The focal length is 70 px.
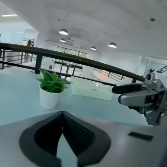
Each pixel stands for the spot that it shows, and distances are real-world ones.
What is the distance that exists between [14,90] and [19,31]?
5.705 meters

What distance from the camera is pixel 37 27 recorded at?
2979mm

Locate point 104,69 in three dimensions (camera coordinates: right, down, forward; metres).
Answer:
(0.263, -0.164, 0.926)

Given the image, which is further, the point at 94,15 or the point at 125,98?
the point at 94,15

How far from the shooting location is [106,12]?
2.781m

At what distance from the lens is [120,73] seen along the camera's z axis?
40.20 inches

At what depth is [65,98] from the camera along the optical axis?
1.426ft

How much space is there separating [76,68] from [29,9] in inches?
272.14

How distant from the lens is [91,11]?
2898 millimetres

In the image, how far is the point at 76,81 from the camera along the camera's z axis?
0.612 metres

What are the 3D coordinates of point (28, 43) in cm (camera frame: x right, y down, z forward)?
(-349.7, -269.5, 361.7)

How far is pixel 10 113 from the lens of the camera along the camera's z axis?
0.184m

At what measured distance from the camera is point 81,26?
4349 mm

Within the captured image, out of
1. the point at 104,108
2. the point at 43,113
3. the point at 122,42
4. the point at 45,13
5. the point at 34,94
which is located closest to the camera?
the point at 43,113

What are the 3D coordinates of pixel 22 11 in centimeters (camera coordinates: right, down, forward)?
(-192.1, -255.2, 131.6)

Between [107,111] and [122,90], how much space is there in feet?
0.825

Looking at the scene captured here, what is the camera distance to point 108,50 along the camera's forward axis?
247.15 inches

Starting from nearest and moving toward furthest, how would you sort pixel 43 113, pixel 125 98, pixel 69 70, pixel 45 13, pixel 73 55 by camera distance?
pixel 125 98
pixel 43 113
pixel 73 55
pixel 45 13
pixel 69 70

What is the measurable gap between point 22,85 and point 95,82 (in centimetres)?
64.1

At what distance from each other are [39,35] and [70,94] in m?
5.777

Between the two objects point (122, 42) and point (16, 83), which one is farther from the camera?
point (122, 42)

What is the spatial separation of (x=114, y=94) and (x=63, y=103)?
588 mm

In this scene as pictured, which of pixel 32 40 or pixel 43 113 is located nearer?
pixel 43 113
